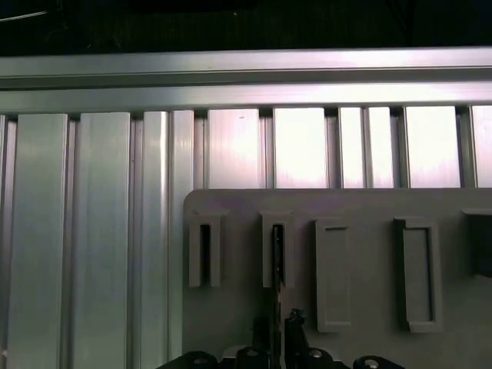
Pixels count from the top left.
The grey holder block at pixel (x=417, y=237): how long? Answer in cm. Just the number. 6.0
